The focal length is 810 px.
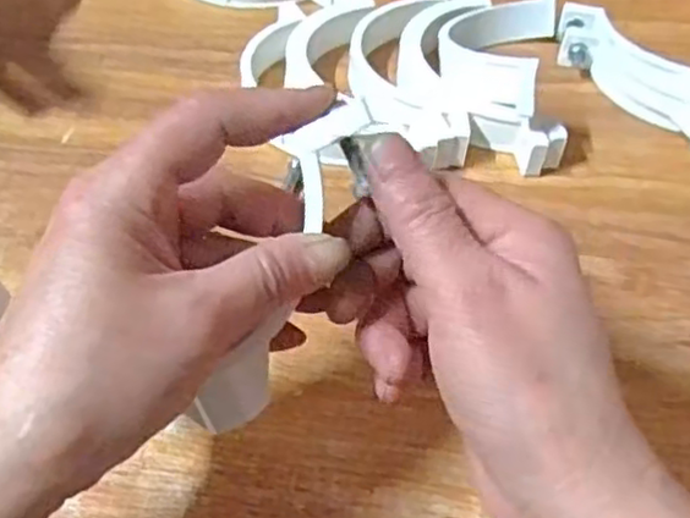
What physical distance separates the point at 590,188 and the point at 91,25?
0.312 meters

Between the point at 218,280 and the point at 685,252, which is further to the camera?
the point at 685,252

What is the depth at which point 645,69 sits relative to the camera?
18.36 inches

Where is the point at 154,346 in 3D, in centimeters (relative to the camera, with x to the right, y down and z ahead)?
(-4.6, 2.1, 19.3)

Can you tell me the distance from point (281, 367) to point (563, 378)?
142mm

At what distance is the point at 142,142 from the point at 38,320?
0.177 feet

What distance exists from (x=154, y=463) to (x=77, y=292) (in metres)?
0.118

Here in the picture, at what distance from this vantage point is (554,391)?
204 millimetres

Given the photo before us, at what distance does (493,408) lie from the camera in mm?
206

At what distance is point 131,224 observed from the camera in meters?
0.202

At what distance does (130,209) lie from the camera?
0.203m

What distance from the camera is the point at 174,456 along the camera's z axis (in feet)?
0.961

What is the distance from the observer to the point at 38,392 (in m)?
0.183

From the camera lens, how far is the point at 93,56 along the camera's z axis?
0.471 m

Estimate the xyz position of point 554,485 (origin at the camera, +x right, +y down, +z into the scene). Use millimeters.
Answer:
(50, 55, 201)

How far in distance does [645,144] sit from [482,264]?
27.1 centimetres

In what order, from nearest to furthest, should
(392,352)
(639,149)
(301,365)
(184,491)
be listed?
(392,352)
(184,491)
(301,365)
(639,149)

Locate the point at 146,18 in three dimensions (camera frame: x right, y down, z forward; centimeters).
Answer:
(-12.6, -15.3, 50.5)

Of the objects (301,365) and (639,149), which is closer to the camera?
(301,365)

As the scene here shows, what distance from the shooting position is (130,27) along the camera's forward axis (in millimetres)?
496

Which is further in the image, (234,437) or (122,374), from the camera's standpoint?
(234,437)

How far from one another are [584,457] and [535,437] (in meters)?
0.013

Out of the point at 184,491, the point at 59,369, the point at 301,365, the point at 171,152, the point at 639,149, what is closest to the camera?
the point at 59,369
